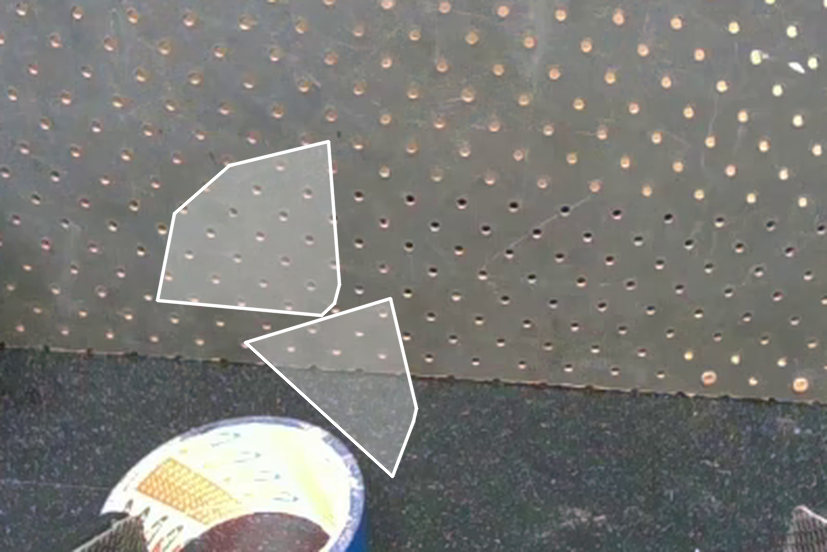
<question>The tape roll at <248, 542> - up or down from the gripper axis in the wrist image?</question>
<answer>It's down.</answer>
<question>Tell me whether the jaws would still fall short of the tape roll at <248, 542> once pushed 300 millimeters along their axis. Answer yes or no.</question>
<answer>No.</answer>
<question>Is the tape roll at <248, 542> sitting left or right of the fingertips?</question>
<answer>I'm going with left.</answer>
